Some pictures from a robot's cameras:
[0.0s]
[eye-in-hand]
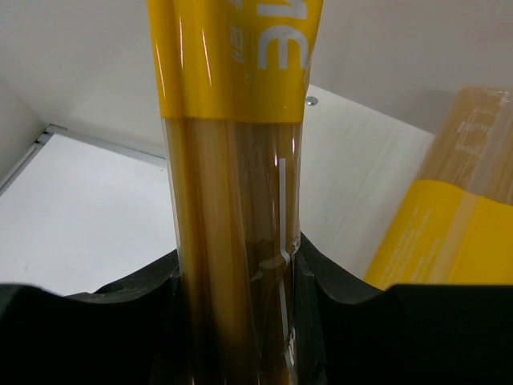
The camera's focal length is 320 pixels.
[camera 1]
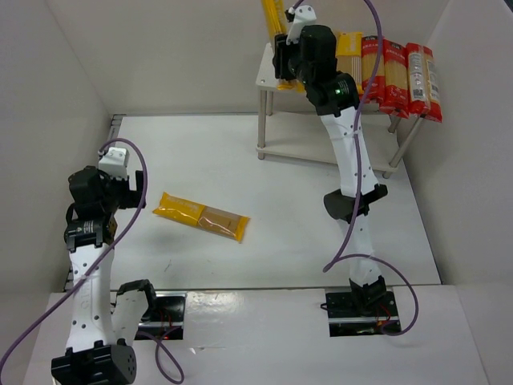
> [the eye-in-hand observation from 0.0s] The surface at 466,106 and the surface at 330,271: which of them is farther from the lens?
the surface at 466,106
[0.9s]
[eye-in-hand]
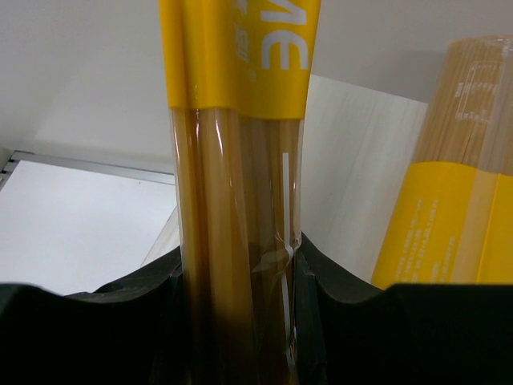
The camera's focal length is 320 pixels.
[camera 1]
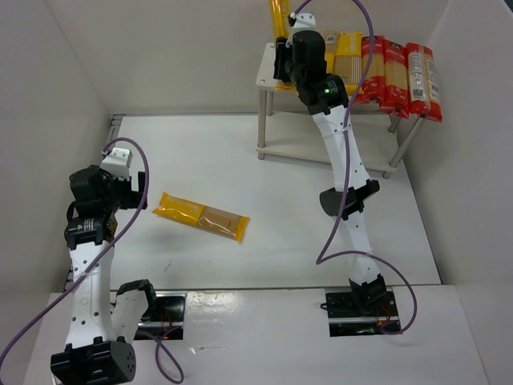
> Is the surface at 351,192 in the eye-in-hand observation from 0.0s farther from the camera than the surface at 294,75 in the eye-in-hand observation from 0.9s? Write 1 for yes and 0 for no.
1
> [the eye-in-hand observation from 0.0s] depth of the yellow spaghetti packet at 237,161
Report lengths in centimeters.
7.8 centimetres
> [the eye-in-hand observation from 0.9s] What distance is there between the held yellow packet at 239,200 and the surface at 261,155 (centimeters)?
1.7 centimetres
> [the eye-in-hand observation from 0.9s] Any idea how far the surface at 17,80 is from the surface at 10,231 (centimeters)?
30.8 centimetres
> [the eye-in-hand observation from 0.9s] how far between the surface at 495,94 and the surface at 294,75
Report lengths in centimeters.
16.7 centimetres
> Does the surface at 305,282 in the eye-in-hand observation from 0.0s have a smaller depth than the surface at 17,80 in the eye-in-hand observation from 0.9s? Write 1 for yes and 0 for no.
1
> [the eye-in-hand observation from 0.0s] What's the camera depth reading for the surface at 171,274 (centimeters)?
8.6 centimetres
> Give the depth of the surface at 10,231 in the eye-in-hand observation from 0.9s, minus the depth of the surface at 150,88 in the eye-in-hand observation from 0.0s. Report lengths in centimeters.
10.1 centimetres
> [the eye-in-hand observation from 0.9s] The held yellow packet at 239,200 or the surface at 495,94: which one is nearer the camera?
the held yellow packet at 239,200
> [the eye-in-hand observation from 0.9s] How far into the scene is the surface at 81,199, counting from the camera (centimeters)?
62.2 centimetres
